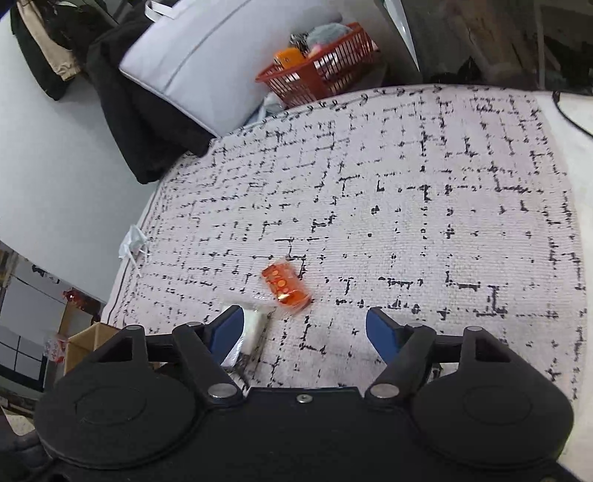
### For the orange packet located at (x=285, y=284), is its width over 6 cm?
no

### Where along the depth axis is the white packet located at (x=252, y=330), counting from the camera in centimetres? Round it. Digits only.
22

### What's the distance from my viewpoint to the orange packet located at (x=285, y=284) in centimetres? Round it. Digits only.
22

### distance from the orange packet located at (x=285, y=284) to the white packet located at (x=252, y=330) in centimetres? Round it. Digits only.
5

